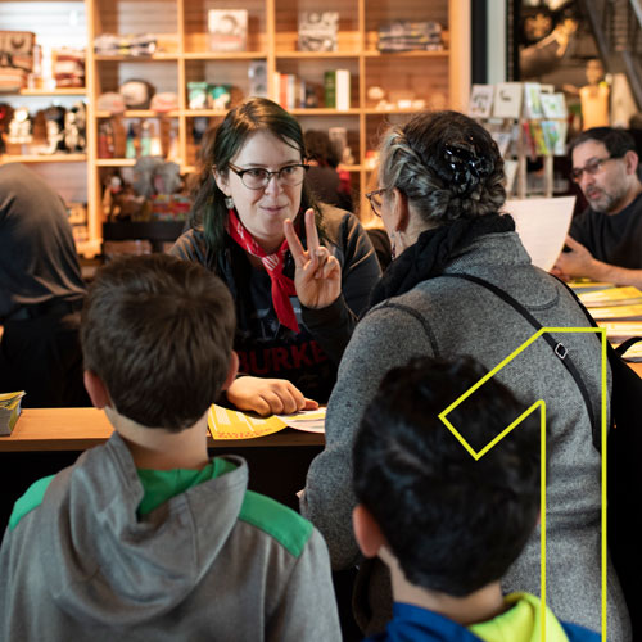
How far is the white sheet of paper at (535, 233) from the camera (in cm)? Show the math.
Edges: (544, 197), (544, 270)
Real size ≈ 25.7 cm
Apparent size = 270 − 197 = 73 px
Focal length ≈ 920 px
Distance from the camera = focal length × real size ÷ apparent size = 920 × 25.7 ÷ 73 = 323.9 cm
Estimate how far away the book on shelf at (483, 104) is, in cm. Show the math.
Edges: (481, 84), (481, 119)
Real size ≈ 18.1 cm
Apparent size = 119 − 84 = 35 px
Distance from the camera = focal length × real size ÷ apparent size = 920 × 18.1 ÷ 35 = 475.8 cm
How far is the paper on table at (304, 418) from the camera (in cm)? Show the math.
Edges: (277, 417), (325, 407)
Real size ≈ 10.0 cm
Apparent size = √((325 − 277)² + (417 − 407)²) = 49 px
Distance from the camera = focal length × real size ÷ apparent size = 920 × 10.0 ÷ 49 = 187.8 cm
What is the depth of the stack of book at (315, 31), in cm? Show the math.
Edges: (297, 31), (338, 31)
Real size ≈ 30.1 cm
Apparent size = 338 − 297 = 41 px
Distance from the camera = focal length × real size ÷ apparent size = 920 × 30.1 ÷ 41 = 675.4 cm
